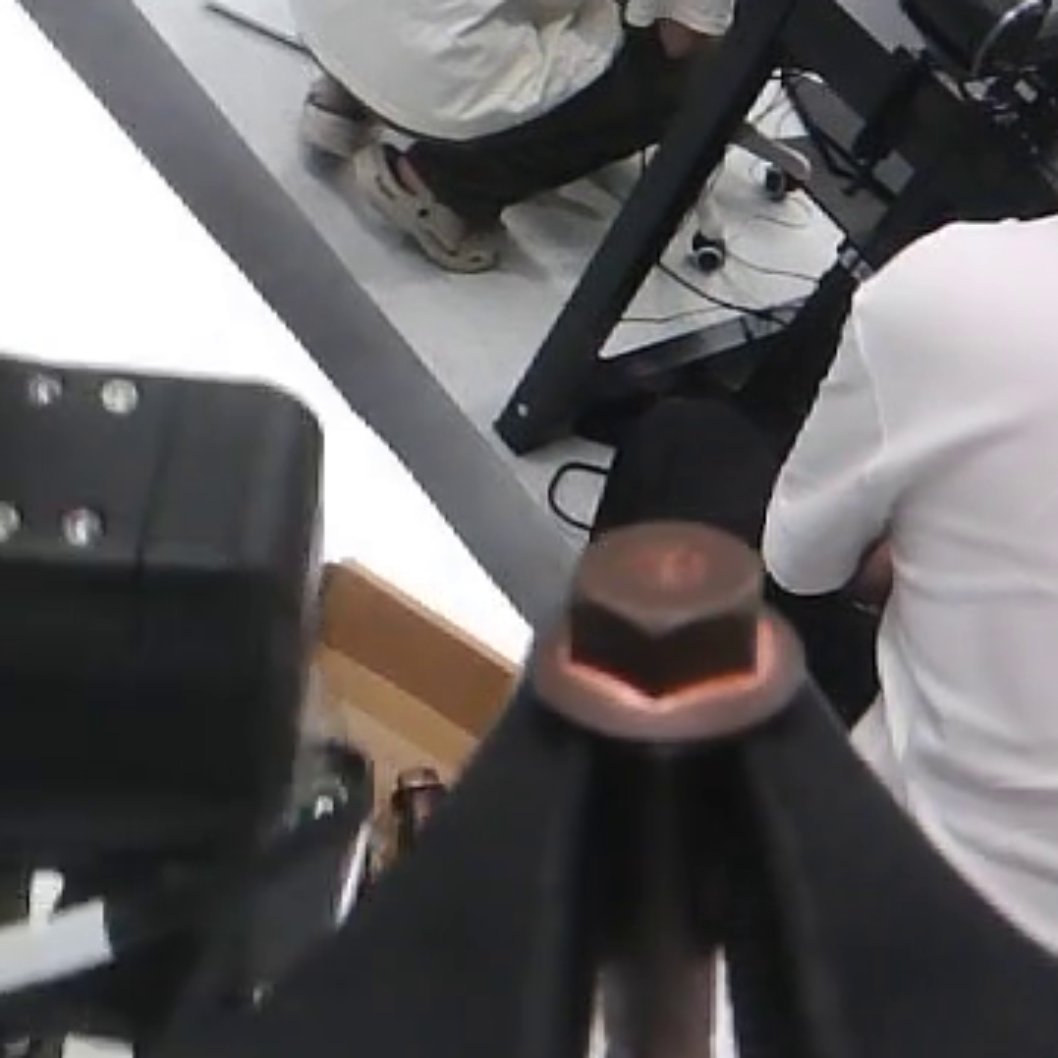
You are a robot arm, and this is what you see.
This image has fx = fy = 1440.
### Does the width of the rusty bolt at [670, 593] exceed 0.03 m?
nope

### What depth does the camera see the rusty bolt at [670, 593] at, in m? No need to be exact.
0.10 m

